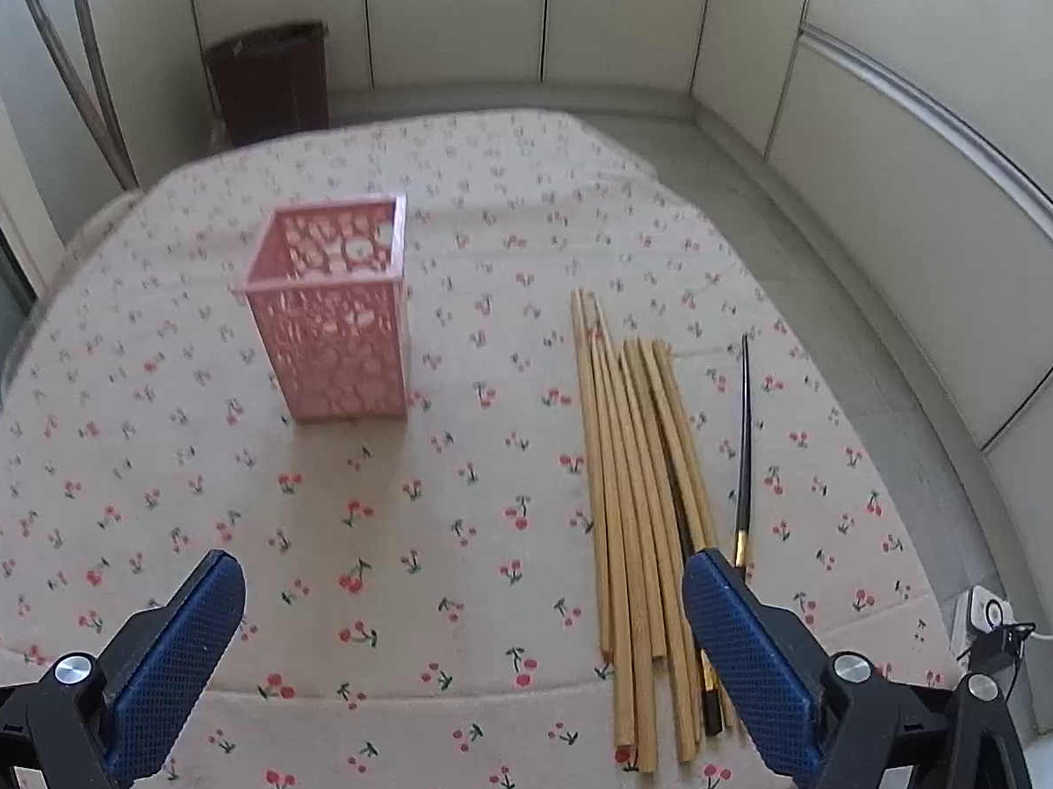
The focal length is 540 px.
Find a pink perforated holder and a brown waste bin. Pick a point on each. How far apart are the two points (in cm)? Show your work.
Pink perforated holder: at (335, 319), depth ≈ 24.1 cm
Brown waste bin: at (267, 77), depth ≈ 80.8 cm
Difference in the image plane ≈ 63.7 cm
Depth difference = 80.8 − 24.1 = 56.7 cm
Distance = √(difference in the image plane² + depth difference²) = √(63.7² + 56.7²) = 85.3 cm
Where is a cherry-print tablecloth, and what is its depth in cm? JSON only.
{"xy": [380, 537], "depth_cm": 25.8}
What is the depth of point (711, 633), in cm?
9.2
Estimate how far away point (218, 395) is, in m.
0.313
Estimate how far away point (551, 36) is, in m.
1.033
